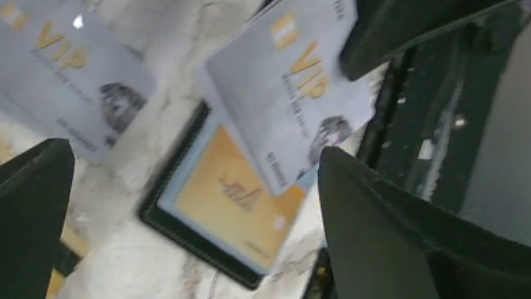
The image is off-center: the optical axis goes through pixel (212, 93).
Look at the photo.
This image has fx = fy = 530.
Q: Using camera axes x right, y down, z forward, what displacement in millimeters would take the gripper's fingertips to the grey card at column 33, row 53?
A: (-75, -37, 92)
